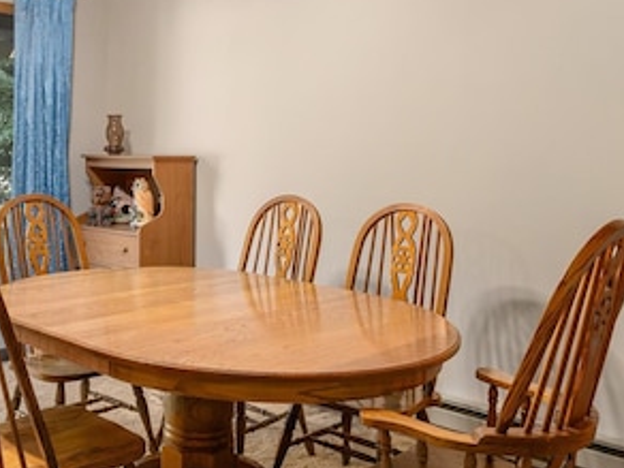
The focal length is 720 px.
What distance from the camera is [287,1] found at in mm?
3498

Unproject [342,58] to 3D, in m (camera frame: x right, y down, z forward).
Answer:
(0.14, -0.81, 3.33)

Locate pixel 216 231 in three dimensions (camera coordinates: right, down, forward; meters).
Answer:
(-0.52, -0.02, 3.92)

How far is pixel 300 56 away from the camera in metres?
3.47

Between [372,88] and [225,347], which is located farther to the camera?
[372,88]

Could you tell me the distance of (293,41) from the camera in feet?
11.5

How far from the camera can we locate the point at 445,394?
10.5 ft

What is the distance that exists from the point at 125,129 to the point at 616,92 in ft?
8.98

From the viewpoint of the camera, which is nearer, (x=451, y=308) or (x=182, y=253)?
(x=451, y=308)

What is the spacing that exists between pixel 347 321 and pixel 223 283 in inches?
26.3

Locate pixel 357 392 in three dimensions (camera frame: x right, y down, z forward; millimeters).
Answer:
(88, 331, 1631)

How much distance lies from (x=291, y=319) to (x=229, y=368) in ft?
1.71

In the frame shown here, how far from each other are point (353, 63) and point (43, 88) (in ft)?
5.92

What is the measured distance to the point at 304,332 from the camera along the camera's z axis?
6.37 ft

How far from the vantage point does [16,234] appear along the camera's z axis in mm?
2850

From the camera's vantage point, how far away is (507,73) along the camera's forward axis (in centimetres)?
288

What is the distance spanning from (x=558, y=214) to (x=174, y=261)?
195 centimetres

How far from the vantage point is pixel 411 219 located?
290 centimetres

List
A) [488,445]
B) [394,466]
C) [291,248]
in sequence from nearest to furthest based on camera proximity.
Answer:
[488,445], [394,466], [291,248]

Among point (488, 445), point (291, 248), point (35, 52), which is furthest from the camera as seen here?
point (35, 52)

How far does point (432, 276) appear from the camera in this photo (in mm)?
2798

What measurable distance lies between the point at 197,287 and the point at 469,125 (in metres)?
1.29

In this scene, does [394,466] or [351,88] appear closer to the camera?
[394,466]
